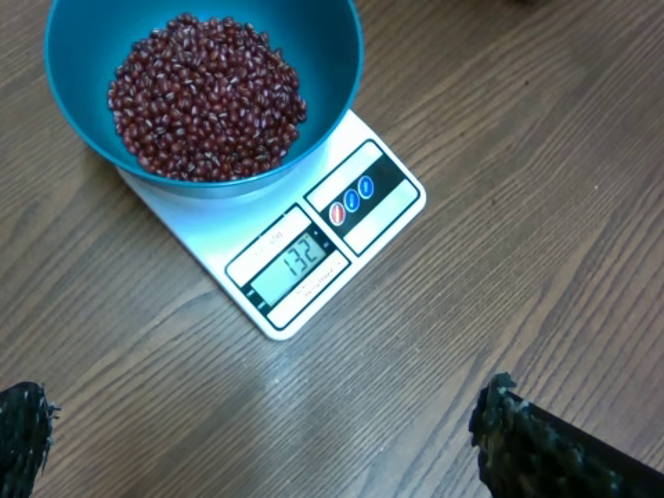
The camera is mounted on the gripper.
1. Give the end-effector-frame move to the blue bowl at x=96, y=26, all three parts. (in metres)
0.103 m to the left, 0.075 m up, 0.226 m forward.
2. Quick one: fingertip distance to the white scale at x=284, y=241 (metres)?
Approx. 0.206 m.
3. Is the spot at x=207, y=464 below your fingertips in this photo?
Yes.
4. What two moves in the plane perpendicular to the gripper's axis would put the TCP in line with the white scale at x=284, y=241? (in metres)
0.010 m to the right, 0.053 m down.
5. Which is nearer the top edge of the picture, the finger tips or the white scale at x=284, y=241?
The white scale at x=284, y=241.
